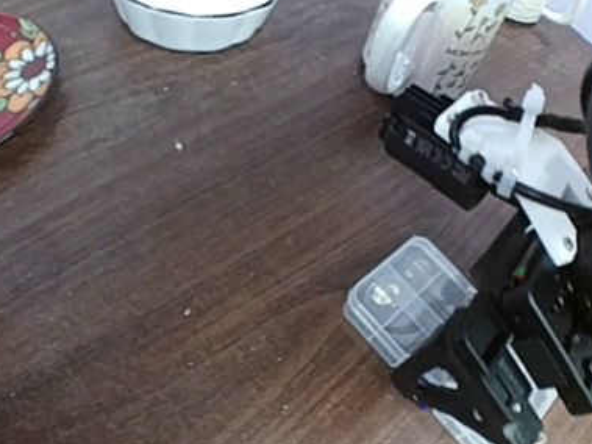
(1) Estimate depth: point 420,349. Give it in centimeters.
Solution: 20.6
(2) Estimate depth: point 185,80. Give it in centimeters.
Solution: 36.0
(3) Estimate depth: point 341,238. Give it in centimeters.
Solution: 31.7
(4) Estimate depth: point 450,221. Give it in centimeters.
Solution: 34.4
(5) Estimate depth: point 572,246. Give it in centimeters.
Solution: 18.3
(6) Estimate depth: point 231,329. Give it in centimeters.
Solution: 27.0
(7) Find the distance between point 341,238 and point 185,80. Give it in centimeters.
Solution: 15.9
